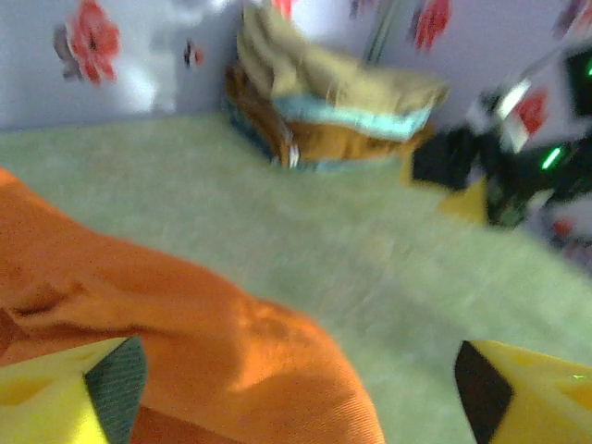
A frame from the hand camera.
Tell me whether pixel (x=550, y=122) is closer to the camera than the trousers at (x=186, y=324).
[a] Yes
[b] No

[b] No

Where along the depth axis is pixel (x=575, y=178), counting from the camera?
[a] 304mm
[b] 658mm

[a] 304mm

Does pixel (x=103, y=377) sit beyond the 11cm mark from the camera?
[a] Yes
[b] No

[b] No

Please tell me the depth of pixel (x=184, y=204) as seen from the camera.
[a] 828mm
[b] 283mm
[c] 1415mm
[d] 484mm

[d] 484mm

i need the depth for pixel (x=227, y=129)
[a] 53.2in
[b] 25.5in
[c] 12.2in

[b] 25.5in

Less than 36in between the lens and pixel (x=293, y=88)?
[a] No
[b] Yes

[b] Yes

